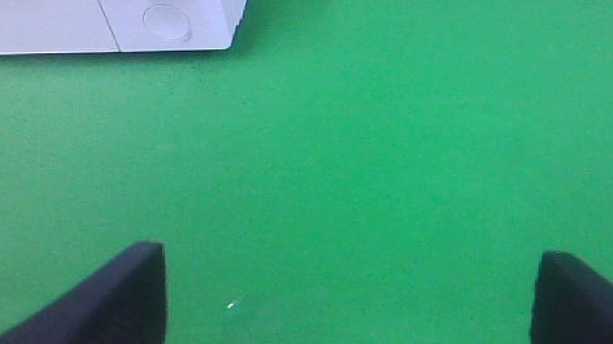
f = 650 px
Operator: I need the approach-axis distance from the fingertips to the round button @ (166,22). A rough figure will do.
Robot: 40 cm along the approach axis.
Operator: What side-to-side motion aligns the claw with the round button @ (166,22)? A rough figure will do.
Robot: For the round button @ (166,22): 14 cm to the left.
